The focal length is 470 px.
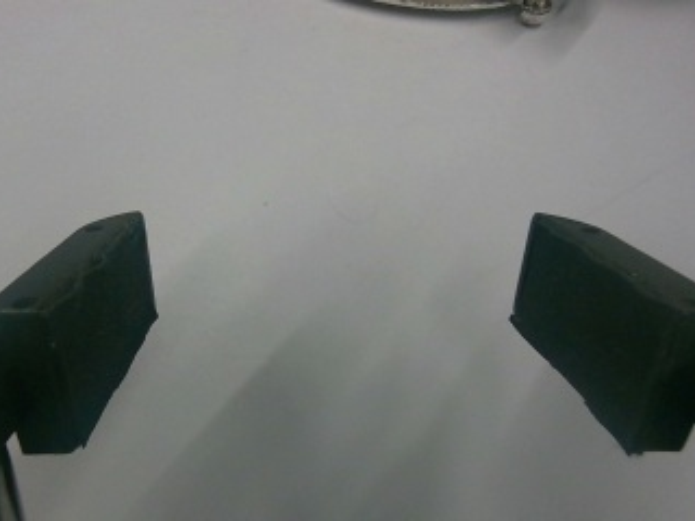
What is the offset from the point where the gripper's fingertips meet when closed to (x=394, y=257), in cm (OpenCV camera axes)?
(1.9, 0.4, 3.8)

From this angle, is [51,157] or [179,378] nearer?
[179,378]

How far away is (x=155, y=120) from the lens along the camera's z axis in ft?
0.583

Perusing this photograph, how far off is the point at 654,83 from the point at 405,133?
10.4 cm

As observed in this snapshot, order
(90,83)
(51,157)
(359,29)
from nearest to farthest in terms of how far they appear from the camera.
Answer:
1. (51,157)
2. (90,83)
3. (359,29)

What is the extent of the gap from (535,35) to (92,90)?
192mm

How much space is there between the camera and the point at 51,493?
0.105 m

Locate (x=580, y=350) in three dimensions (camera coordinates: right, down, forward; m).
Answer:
(0.040, 0.016, 0.085)

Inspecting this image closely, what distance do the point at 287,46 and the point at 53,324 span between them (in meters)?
0.177

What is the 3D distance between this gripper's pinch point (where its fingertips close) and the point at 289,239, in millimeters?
42

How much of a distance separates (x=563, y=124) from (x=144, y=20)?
19.1cm

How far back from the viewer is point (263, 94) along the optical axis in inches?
7.38

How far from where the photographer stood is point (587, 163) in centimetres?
17.0

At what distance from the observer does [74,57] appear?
0.200m

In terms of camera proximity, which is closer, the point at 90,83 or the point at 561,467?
the point at 561,467

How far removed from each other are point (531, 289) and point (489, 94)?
11.9 centimetres

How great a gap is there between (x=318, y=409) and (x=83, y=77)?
17.4 centimetres

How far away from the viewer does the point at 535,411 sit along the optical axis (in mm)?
122

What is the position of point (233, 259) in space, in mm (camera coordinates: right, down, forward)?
(-35, 0, 143)

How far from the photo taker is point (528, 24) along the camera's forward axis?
0.713 ft

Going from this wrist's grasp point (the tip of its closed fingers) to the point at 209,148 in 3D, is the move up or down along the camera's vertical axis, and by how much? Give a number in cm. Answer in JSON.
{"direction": "up", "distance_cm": 3.7}

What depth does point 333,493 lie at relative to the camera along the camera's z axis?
0.357ft

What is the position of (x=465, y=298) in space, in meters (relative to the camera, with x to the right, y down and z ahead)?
(0.034, 0.011, 0.139)

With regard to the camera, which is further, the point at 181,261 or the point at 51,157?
the point at 51,157

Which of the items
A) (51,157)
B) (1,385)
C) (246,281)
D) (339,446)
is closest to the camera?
(1,385)

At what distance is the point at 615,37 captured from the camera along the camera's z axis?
213 millimetres

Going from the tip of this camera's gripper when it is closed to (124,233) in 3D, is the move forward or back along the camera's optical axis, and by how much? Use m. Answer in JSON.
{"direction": "back", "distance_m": 0.022}
